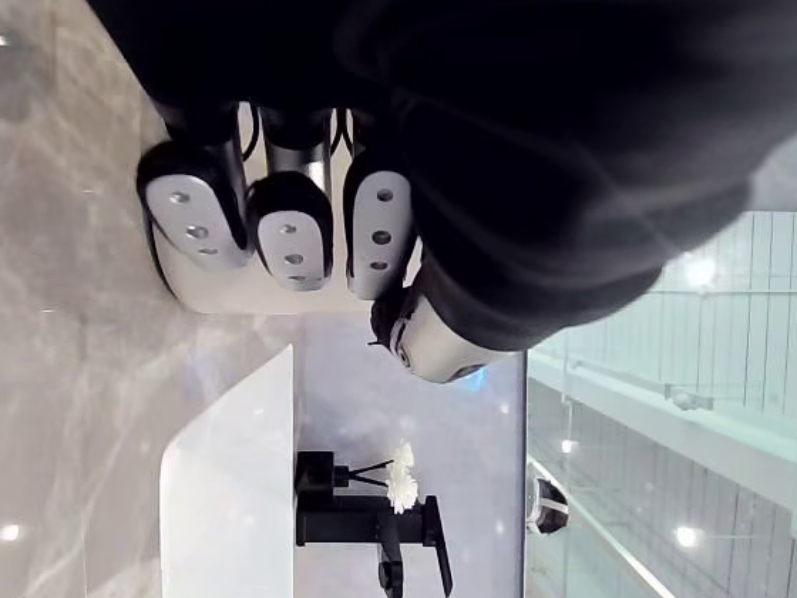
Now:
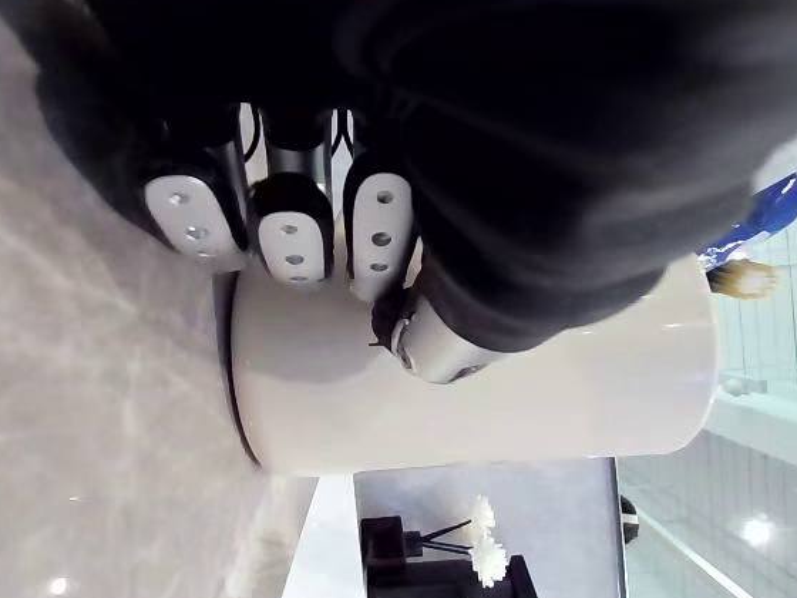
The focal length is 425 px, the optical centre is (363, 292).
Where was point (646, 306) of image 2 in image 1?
hidden
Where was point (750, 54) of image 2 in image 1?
on the gripper
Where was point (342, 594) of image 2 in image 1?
[270, 506]
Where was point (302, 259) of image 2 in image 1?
on the gripper
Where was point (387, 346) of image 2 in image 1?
on the gripper
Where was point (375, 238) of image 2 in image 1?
on the gripper
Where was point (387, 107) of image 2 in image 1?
on the gripper
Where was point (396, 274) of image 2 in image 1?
on the gripper
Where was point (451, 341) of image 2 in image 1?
on the gripper
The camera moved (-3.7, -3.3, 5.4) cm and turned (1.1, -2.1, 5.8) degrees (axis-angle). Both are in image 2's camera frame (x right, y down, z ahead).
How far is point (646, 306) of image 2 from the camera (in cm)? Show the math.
In image 1: hidden, so can't triangulate
Depth ≈ 13.8 cm
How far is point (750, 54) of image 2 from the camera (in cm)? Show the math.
In image 1: it moves with the camera, so can't triangulate
Depth ≈ 4.4 cm
